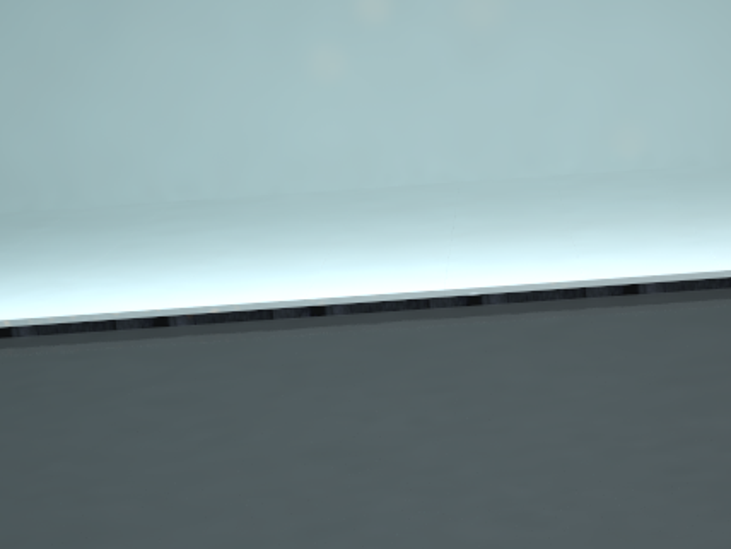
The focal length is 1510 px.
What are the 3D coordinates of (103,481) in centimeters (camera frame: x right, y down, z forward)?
(-58, 46, 346)

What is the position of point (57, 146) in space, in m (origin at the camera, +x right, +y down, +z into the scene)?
(-1.42, -0.60, 7.17)

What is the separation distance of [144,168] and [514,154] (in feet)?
5.65

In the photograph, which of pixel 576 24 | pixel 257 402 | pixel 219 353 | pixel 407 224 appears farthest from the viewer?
pixel 576 24

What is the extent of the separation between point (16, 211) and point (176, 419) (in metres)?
3.62

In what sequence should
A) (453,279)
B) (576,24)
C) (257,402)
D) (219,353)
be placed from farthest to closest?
(576,24), (453,279), (219,353), (257,402)

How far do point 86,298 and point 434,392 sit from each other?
1.69 meters

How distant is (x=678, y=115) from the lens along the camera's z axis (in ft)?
22.6

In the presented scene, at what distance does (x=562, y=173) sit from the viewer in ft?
23.0

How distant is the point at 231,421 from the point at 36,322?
1340 mm

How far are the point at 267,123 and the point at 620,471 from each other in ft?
13.6

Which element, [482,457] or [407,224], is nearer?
[482,457]

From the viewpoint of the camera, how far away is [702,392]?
3676 mm

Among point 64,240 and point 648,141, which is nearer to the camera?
point 64,240

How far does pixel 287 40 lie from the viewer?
6.97m

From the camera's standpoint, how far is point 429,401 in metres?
3.83

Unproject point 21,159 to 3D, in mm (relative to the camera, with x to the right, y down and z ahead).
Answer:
(-1584, -535, 7195)

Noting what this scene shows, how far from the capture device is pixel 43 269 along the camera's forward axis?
18.9 feet

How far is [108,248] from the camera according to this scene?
6.06m

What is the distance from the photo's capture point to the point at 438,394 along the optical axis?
388cm

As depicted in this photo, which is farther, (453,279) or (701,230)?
(701,230)

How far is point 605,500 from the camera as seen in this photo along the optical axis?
3.03 metres

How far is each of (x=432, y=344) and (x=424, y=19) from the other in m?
2.87
